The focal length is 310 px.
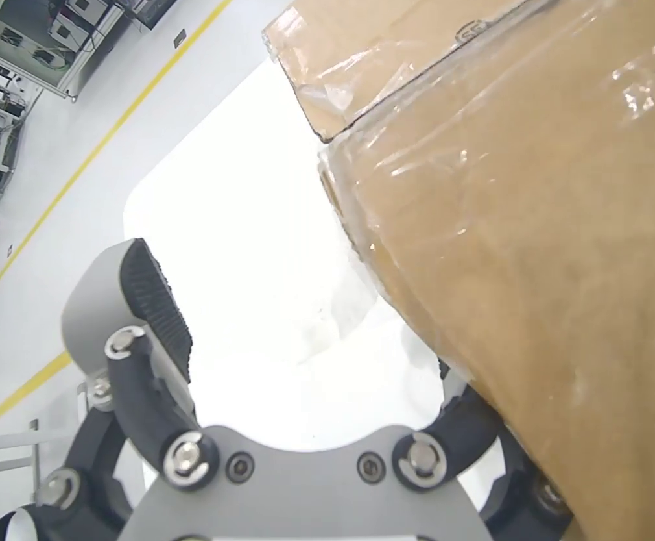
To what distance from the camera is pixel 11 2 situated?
2.029 m

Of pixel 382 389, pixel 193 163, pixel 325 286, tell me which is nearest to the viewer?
pixel 382 389

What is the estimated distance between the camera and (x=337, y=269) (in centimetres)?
31.9

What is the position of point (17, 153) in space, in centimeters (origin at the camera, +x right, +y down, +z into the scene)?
(-395.0, -147.1, 345.9)

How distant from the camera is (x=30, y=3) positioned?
2.122 m

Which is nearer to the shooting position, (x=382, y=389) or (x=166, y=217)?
(x=382, y=389)

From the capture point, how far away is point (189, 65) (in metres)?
1.744

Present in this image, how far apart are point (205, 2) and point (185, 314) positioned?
237.0 cm

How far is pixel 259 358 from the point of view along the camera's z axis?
34.9cm

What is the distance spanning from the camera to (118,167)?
1.931 meters

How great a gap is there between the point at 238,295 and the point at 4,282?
12.560ft

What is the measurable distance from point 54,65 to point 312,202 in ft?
12.228

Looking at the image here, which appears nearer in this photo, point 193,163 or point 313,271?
point 313,271

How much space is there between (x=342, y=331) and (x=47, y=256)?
2.961m

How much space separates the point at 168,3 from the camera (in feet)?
6.738

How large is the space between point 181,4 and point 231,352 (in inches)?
108.63

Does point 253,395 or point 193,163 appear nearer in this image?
point 253,395

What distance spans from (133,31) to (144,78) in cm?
80.5

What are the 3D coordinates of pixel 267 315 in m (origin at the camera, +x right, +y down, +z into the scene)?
(-0.068, 0.051, 0.352)

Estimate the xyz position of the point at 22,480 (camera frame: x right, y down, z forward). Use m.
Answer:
(-1.943, 1.356, 1.786)

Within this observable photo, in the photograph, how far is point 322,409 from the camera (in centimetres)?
30.2

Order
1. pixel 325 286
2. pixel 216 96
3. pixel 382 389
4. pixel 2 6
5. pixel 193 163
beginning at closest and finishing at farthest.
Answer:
pixel 382 389
pixel 325 286
pixel 193 163
pixel 216 96
pixel 2 6

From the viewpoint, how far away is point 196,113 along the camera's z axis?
1.593 m
